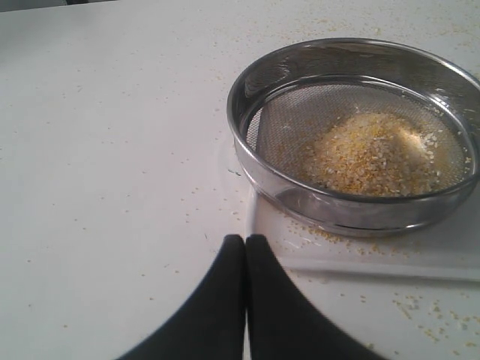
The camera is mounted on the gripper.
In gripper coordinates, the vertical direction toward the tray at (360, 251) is down.
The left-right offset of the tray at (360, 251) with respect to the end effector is 0.083 meters right.
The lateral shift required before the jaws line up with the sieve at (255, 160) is 0.010 meters right.
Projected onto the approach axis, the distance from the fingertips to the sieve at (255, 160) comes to 0.144 meters.
